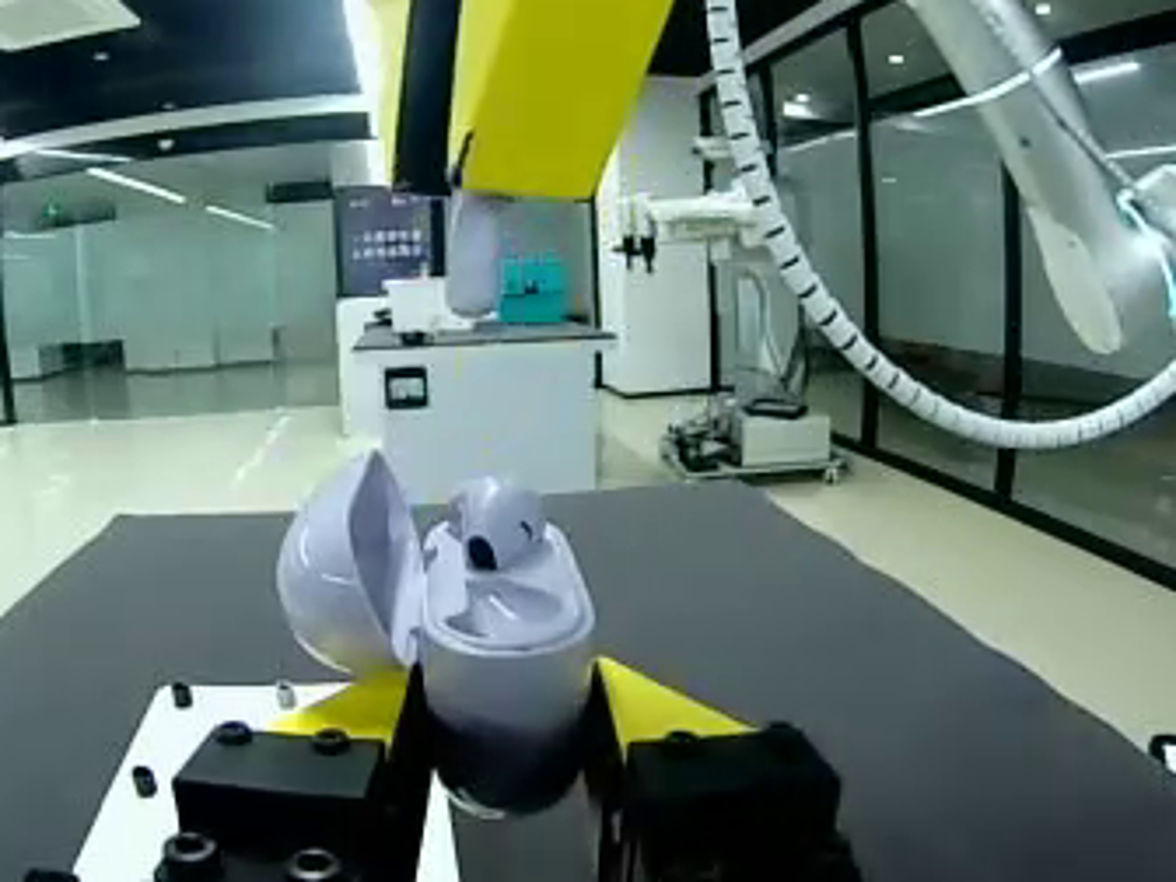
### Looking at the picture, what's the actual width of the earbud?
The earbud: about 1.4 cm.

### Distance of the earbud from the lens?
Somewhere near 10.8 cm.

